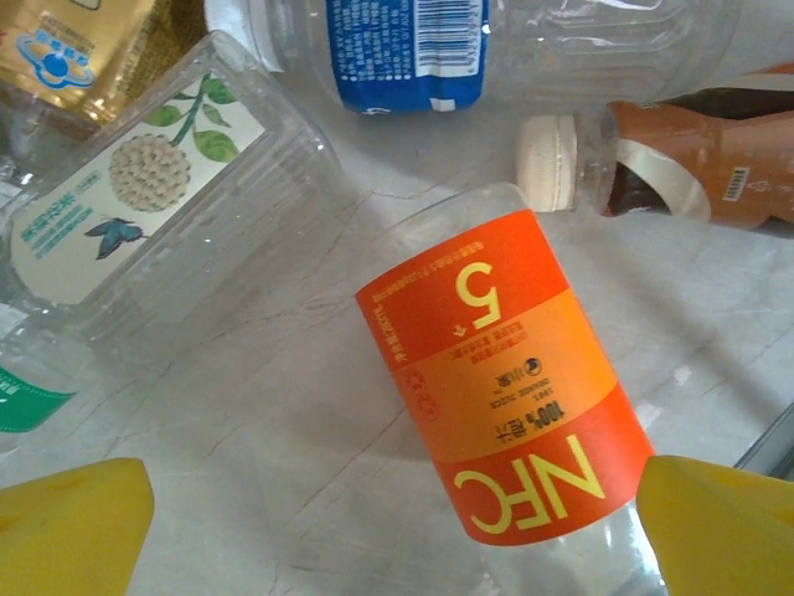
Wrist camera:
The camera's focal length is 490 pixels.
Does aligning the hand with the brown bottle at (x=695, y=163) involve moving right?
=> yep
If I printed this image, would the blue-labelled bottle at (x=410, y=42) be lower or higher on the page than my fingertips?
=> higher
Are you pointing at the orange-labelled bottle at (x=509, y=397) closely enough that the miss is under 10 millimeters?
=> nope
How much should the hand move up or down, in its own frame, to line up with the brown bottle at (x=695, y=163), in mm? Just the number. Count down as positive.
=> -46
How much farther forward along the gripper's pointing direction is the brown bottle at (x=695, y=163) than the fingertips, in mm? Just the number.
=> 77
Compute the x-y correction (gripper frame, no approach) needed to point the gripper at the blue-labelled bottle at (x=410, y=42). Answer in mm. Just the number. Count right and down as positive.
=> (5, -78)
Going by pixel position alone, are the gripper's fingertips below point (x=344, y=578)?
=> nope
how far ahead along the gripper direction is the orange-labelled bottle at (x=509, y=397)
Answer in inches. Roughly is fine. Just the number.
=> 1
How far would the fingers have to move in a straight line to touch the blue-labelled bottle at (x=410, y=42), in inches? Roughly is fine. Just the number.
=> 5
